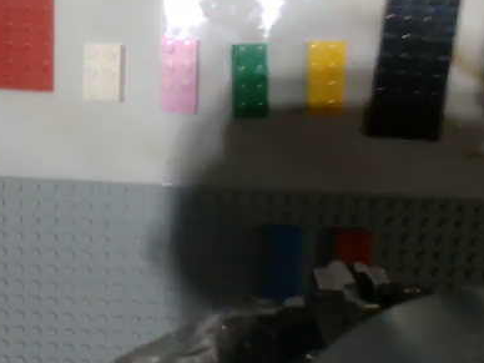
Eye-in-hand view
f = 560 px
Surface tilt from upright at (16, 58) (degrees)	88°
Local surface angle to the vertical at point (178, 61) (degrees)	84°
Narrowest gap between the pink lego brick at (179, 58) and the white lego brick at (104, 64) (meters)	0.018 m
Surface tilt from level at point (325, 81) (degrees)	1°
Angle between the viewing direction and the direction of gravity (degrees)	12°
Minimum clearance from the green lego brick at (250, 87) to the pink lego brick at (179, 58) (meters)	0.019 m
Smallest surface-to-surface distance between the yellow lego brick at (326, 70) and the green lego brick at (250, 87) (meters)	0.021 m
